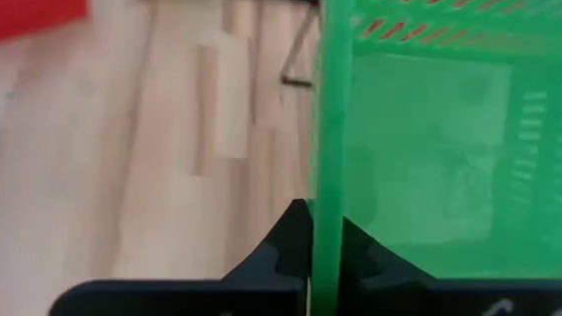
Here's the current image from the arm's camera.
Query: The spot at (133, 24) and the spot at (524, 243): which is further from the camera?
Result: spot at (133, 24)
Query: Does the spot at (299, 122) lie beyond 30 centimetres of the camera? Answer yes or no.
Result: Yes.
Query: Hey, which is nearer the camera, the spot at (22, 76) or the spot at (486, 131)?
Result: spot at (486, 131)
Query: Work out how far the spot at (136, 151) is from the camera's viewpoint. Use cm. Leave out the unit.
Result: 37.4
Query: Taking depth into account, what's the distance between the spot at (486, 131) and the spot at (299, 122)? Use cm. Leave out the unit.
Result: 26.7
